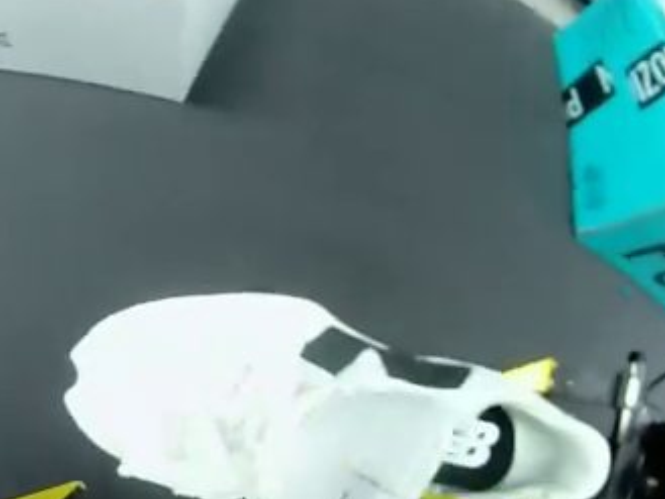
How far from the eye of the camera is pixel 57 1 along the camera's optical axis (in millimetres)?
174

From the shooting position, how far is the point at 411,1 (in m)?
0.37

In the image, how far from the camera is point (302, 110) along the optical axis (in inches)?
11.58

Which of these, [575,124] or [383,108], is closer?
[383,108]

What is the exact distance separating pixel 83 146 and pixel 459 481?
12.54 inches

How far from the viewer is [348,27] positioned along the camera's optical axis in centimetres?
33.0

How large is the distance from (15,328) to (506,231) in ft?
1.19

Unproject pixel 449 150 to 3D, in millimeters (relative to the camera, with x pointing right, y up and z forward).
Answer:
(95, 81, 330)

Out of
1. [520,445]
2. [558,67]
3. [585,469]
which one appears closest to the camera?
[585,469]

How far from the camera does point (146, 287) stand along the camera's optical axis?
23.3 cm

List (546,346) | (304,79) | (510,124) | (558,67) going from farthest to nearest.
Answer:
(558,67), (510,124), (546,346), (304,79)

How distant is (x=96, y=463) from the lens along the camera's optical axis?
19.9 centimetres

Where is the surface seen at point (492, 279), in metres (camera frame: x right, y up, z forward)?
(0.125, -0.019, 0.316)

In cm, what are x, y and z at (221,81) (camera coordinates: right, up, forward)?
(-7.2, 12.2, 28.0)

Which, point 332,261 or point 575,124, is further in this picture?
point 575,124

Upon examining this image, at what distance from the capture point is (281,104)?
0.29 meters

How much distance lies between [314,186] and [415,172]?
3.20 inches

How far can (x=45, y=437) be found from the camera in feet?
0.63

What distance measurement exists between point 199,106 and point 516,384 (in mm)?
261

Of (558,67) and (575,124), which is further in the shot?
(558,67)

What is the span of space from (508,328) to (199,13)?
0.30m

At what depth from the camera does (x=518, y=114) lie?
14.75 inches

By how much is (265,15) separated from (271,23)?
0.033ft
